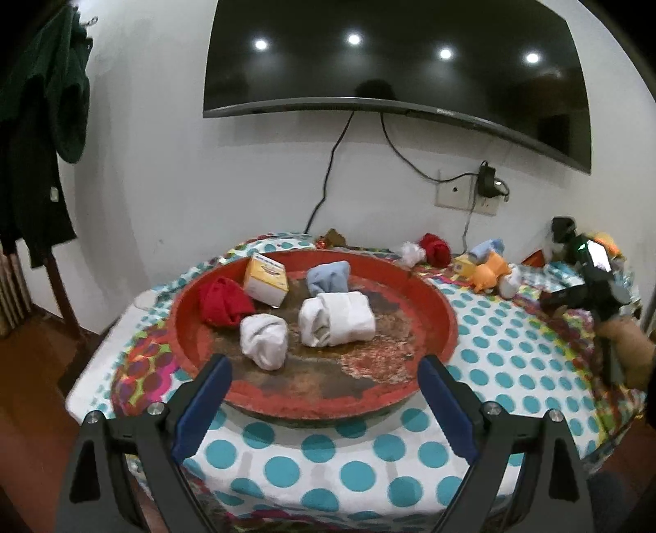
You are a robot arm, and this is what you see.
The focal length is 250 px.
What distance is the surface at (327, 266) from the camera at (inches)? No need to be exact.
I'd say 14 in.

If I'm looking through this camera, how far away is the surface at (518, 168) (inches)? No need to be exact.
It's 17 in away.

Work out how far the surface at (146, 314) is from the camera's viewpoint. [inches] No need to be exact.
It's about 21 in away.

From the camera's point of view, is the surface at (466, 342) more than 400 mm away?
No.

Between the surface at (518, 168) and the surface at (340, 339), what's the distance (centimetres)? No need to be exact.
I'd say 62 cm.

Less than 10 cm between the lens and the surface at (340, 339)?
No.

